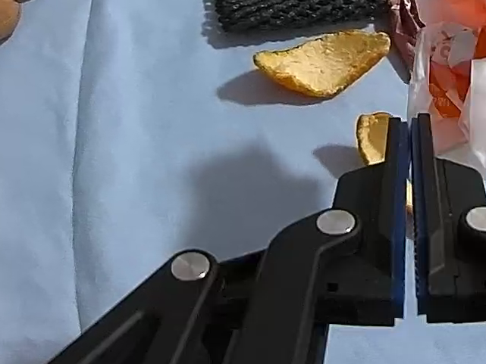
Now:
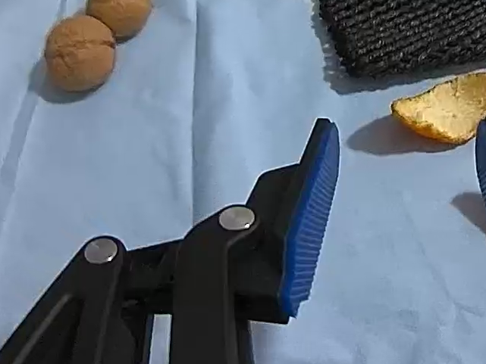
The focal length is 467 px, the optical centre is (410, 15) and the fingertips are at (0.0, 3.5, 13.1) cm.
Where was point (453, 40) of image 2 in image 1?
out of view
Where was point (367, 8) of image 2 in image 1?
out of view
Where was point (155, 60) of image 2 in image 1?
[55, 15]
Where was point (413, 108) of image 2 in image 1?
[278, 61]
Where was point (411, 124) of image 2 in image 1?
[273, 75]
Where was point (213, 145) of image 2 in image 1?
[95, 94]
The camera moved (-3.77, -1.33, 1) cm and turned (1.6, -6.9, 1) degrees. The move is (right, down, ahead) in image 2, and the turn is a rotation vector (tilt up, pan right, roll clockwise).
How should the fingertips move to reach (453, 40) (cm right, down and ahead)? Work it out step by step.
In image 1: out of view, so can't triangulate
Depth ≈ 24.2 cm
Right of the camera = (x − centre x) × depth / focal length = (453 − 410) × 24.2 / 467 = 2.2 cm
Down from the camera = (y − centre y) × depth / focal length = (40 − 15) × 24.2 / 467 = 1.3 cm
From the fingertips = (right, down, depth) − fingertips = (2.2, 1.3, 24.2) − (0.0, 3.5, 13.1) = (2.2, -2.2, 11.1) cm
Is that point where the fingertips would close? no
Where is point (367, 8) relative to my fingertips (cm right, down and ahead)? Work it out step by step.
In image 1: out of view, so can't triangulate
Depth ≈ 25.2 cm
Right of the camera = (x − centre x) × depth / focal length = (367 − 410) × 25.2 / 467 = -2.3 cm
Down from the camera = (y − centre y) × depth / focal length = (8 − 15) × 25.2 / 467 = -0.4 cm
From the fingertips = (right, down, depth) − fingertips = (-2.3, -0.4, 25.2) − (0.0, 3.5, 13.1) = (-2.3, -3.9, 12.1) cm
Is that point where the fingertips would close? no
